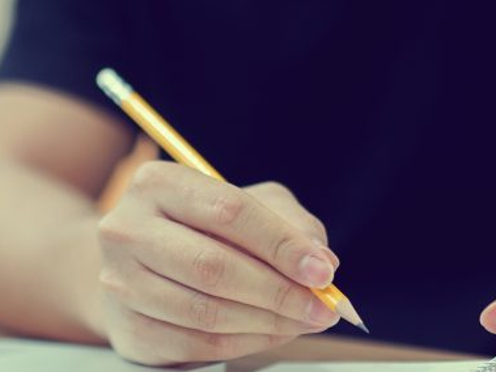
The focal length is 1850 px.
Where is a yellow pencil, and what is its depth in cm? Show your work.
Position in the image: (198, 164)
Opposite edges: (98, 72), (367, 330)
Span in pixels = sqrt((367 - 98)^2 + (330 - 72)^2) = 373 px
True span: about 18.0 cm
Depth = focal length * true span / span in pixels = 1850 * 18.0 / 373 = 89.3 cm
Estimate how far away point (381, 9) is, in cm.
117.4
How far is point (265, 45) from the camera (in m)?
1.20
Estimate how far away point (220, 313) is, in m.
0.82
